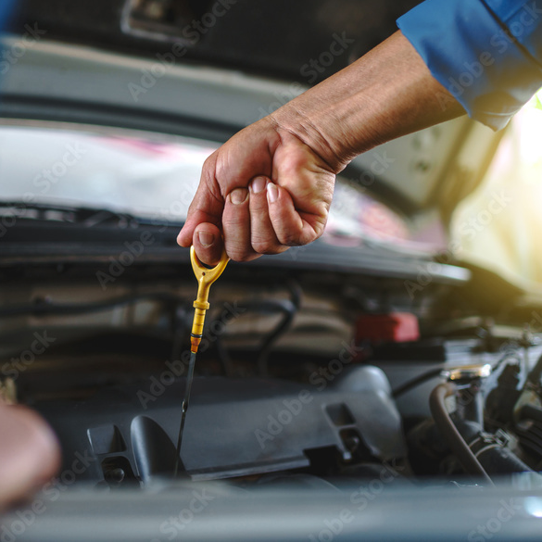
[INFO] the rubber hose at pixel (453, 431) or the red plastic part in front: The rubber hose
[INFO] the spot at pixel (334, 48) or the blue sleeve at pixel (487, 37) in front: The blue sleeve at pixel (487, 37)
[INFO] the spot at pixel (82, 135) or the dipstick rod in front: The dipstick rod
